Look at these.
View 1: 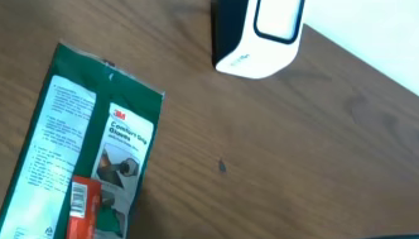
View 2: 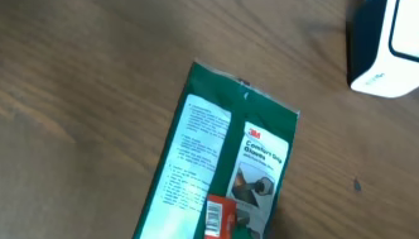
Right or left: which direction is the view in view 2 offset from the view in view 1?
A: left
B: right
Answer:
A
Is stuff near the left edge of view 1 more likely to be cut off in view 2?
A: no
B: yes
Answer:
A
